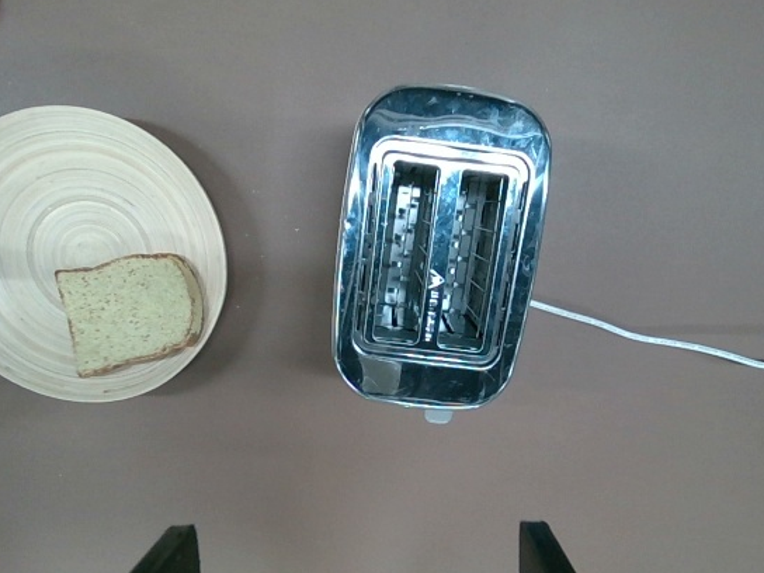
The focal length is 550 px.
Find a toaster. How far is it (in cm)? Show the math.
Position in the image: (443, 249)
Edges: (415, 406), (461, 89)
Span in the image = √((461 − 415)² + (406 − 89)²) = 320 px
Actual span ≈ 24.7 cm
Distance = focal length × actual span ÷ span in the image = 550 × 24.7 ÷ 320 = 42.5 cm
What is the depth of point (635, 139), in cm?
56.9
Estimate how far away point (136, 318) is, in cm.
58.0
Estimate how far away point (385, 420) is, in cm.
64.0
